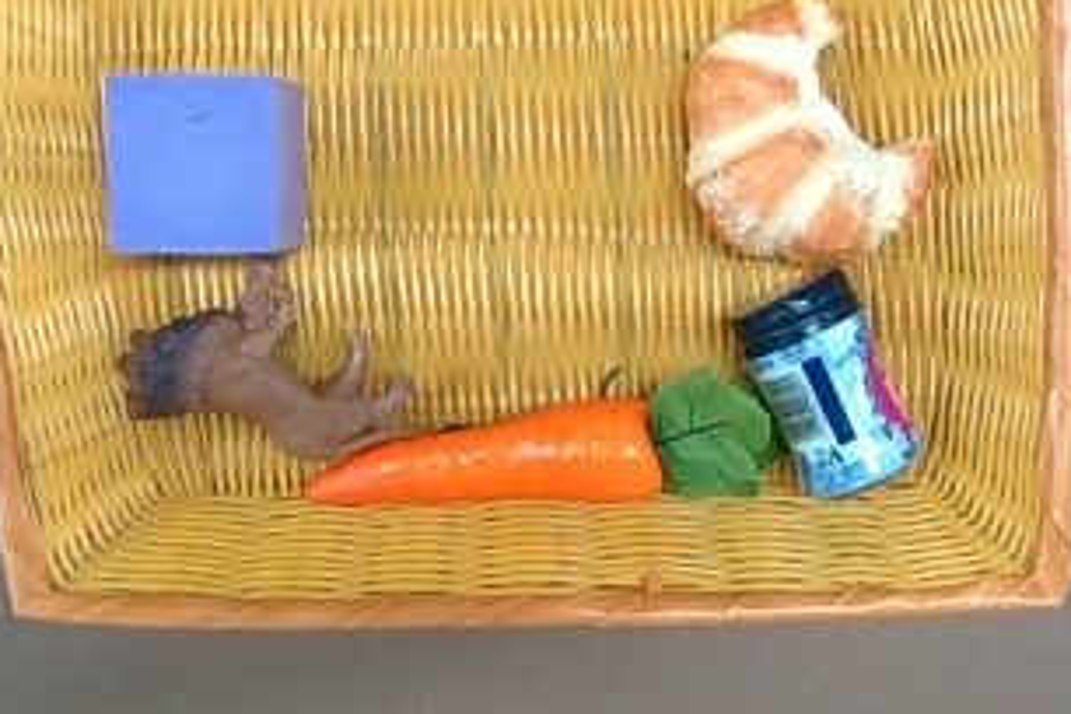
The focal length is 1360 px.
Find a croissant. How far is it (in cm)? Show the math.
Pixel: (799, 138)
Endpoints: (710, 43), (870, 251)
Apparent span = sqrt((870 - 710)**2 + (251 - 43)**2) = 262 px
Actual span ~ 9.6 cm
Depth = focal length * actual span / apparent span = 1360 * 9.6 / 262 = 49.8 cm
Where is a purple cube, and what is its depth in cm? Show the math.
Pixel: (204, 155)
Endpoints: (106, 164), (306, 164)
Apparent span = 306 - 106 = 200 px
Actual span ~ 6.8 cm
Depth = focal length * actual span / apparent span = 1360 * 6.8 / 200 = 46.2 cm
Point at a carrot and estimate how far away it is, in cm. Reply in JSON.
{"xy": [505, 460], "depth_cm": 52.0}
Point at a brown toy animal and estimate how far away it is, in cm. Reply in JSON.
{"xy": [260, 372], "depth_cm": 51.6}
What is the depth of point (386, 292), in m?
0.535
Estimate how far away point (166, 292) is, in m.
0.537
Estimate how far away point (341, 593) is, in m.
0.502
